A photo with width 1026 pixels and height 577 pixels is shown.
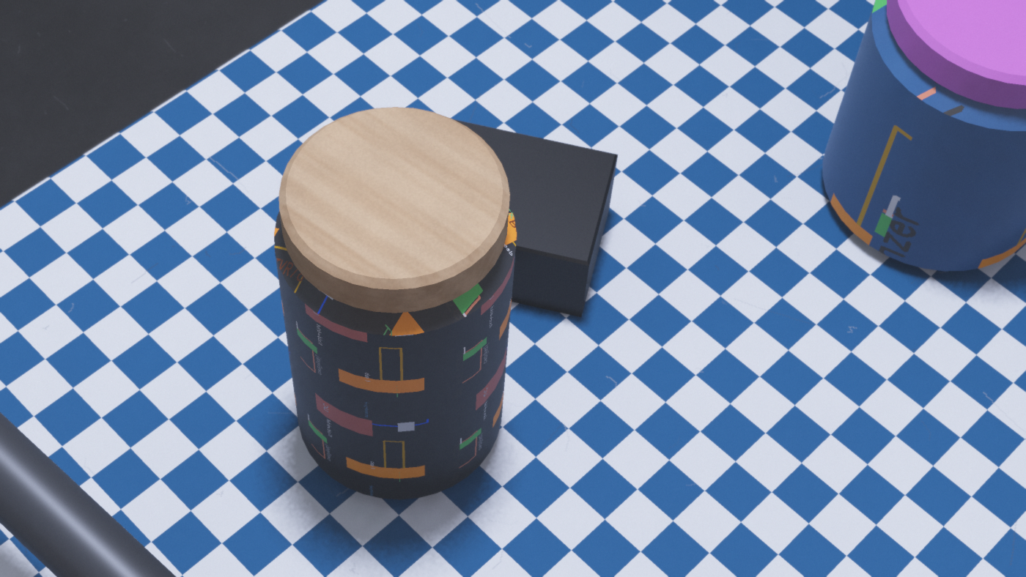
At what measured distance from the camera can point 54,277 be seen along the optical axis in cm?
54.6

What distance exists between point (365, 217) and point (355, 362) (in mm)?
43

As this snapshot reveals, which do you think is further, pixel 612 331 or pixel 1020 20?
pixel 612 331

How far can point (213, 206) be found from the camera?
56.7 cm

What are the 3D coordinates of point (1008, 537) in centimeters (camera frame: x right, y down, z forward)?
(16.2, 8.1, 50.7)

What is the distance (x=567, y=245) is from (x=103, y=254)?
0.547ft

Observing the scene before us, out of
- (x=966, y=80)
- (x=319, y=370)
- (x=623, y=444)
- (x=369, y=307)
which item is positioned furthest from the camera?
(x=623, y=444)

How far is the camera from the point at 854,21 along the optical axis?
2.084 ft

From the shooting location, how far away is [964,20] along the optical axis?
493 millimetres

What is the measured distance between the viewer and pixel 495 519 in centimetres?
50.1

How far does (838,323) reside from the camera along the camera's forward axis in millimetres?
551

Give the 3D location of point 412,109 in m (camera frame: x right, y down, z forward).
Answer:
(-0.028, -0.050, 0.436)

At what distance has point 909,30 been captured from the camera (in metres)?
0.49

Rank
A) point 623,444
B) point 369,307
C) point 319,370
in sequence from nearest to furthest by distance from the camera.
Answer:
point 369,307 < point 319,370 < point 623,444

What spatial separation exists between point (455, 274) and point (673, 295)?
16.5 centimetres

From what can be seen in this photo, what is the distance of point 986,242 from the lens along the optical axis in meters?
0.55

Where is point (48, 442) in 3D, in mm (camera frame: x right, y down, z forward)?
(-153, 51, 510)

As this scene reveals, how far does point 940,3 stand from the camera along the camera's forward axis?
49.7 centimetres

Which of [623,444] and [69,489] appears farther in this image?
[623,444]

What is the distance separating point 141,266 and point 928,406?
11.00 inches

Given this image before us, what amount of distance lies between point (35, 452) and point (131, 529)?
7.0 centimetres
